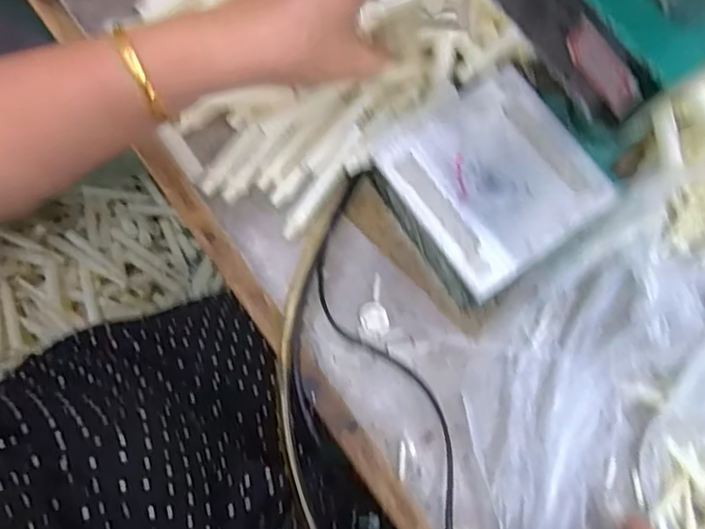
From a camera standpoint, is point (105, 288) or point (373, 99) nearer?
point (373, 99)

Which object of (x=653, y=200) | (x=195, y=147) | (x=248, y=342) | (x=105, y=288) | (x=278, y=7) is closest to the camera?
(x=278, y=7)

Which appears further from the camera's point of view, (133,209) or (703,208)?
(133,209)

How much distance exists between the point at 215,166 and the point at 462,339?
217mm

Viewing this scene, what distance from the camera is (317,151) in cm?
42.3

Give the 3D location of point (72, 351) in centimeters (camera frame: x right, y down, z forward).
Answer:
(-22.6, 7.0, 47.4)

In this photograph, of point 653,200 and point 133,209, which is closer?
point 653,200

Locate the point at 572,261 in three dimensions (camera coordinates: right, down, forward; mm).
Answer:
(146, -2, 381)

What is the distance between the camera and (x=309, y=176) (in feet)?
1.38

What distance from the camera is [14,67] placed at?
0.987 ft

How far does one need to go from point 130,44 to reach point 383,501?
298 mm

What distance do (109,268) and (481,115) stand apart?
59.3cm

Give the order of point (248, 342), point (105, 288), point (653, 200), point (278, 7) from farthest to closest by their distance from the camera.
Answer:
point (105, 288) > point (248, 342) > point (653, 200) > point (278, 7)

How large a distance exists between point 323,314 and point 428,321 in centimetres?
7.6

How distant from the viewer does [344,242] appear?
16.23 inches

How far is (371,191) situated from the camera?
1.397 feet

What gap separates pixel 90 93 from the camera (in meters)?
0.31

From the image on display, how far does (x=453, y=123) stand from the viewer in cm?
40.2

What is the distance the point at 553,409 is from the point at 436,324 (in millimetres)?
95

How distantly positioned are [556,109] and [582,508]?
26.9 cm

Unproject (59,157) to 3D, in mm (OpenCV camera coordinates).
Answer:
(-159, -58, 322)

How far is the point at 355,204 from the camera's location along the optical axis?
428 millimetres

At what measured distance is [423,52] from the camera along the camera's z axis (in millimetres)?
437
